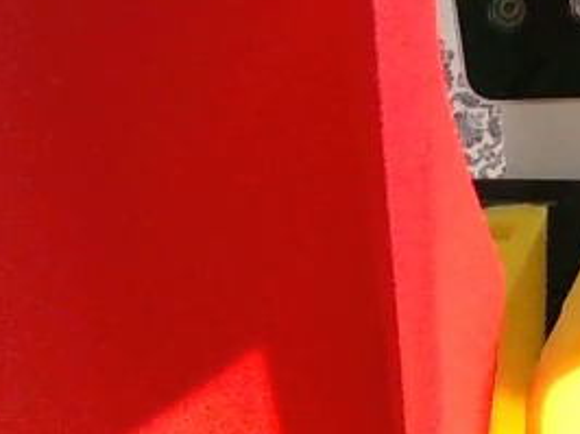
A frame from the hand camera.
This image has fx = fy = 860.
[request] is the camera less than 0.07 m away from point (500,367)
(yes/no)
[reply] No.
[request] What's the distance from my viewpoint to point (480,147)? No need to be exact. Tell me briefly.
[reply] I'd say 0.69 m.
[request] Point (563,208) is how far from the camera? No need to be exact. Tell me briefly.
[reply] 0.18 m, roughly.
